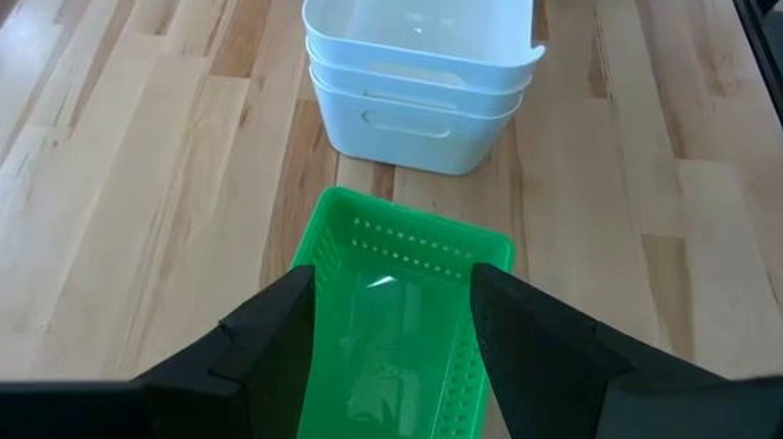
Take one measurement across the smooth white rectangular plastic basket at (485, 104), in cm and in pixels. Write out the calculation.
Actual size ≈ 12.2 cm
Edge pixels: (311, 63), (513, 107)
Size in the image = √((513 - 311)² + (107 - 63)²) = 207 px
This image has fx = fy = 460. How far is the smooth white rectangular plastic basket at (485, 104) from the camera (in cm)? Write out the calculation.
Depth = focal length × actual size / size in the image = 460 × 12.2 / 207 = 27.1 cm
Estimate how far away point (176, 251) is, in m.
0.327
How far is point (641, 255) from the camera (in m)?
0.323
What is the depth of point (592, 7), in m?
0.437
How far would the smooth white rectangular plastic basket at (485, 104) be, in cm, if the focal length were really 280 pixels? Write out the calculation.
Depth = focal length × actual size / size in the image = 280 × 12.2 / 207 = 16.5 cm
